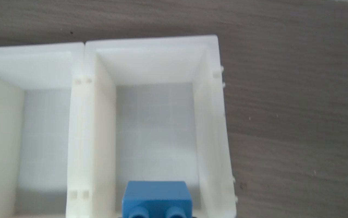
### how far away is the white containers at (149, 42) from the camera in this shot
16.6cm

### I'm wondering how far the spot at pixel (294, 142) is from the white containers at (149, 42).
20.5cm

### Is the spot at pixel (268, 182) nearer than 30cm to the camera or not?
yes

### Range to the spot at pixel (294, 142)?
23.6cm

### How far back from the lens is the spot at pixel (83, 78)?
15.3cm

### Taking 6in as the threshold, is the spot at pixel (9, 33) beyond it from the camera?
yes

